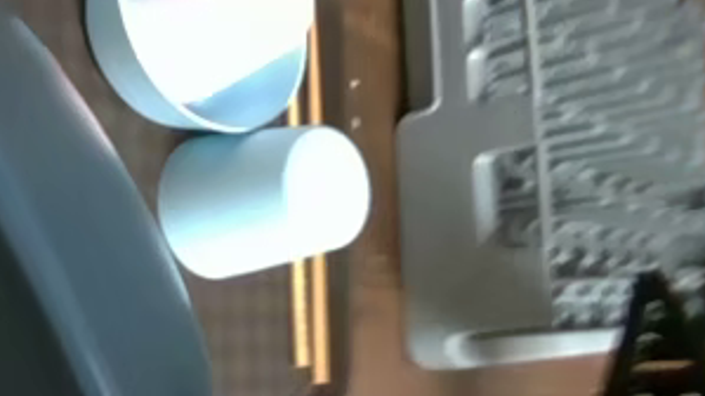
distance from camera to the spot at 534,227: 0.497 metres.
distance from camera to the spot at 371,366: 0.498 metres.
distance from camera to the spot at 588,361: 0.752 metres.
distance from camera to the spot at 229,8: 0.319 metres.
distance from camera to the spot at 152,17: 0.335 metres.
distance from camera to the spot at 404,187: 0.542 metres.
